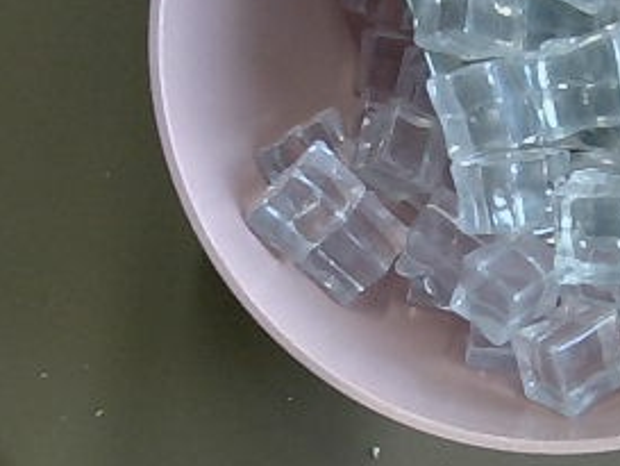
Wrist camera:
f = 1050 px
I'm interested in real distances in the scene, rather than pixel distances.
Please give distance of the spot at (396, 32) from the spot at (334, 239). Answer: 7.2 cm
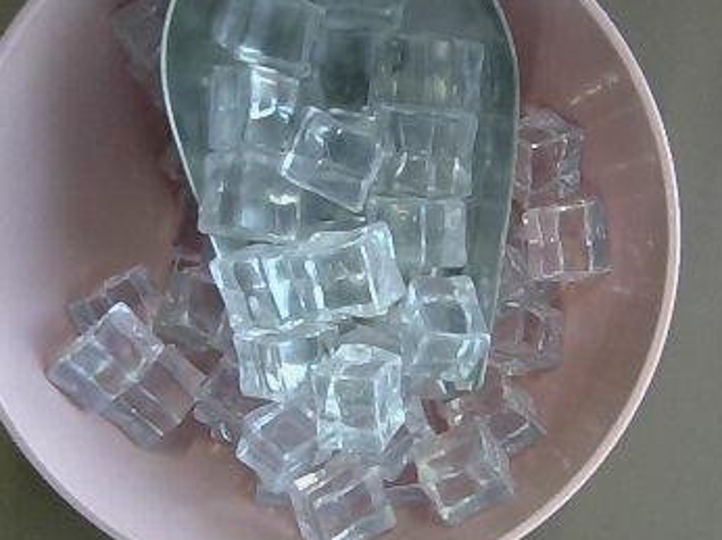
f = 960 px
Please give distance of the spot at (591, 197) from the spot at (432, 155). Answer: 6.3 cm
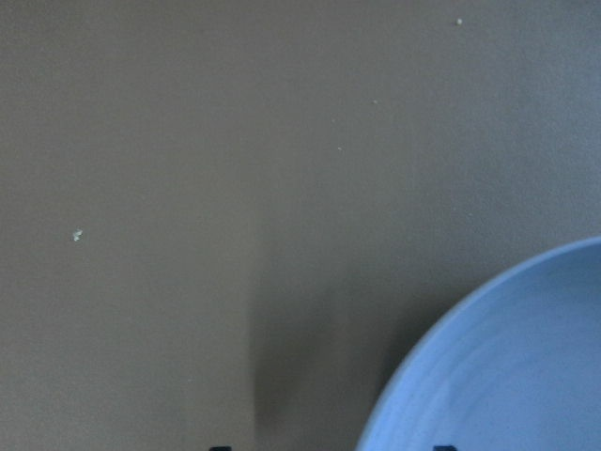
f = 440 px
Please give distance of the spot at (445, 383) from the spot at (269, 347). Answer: 6.8 cm
